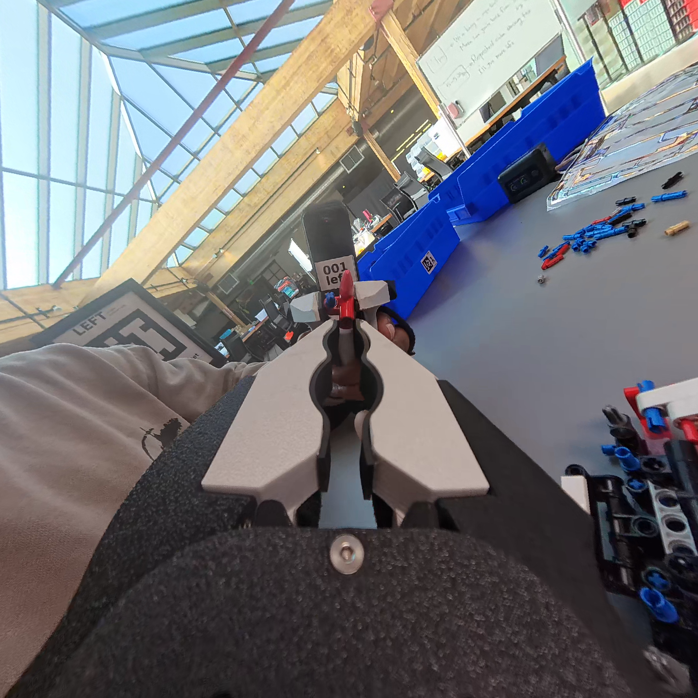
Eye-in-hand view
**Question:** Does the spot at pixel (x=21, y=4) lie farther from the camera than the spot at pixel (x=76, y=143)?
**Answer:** No

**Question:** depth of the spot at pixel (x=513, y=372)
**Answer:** 0.7 feet

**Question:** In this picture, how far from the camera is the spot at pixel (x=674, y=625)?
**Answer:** 0.3 feet

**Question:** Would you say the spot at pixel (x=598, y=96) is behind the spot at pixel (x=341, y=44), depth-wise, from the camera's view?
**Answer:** No

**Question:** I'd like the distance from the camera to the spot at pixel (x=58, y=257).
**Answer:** 16.3 feet

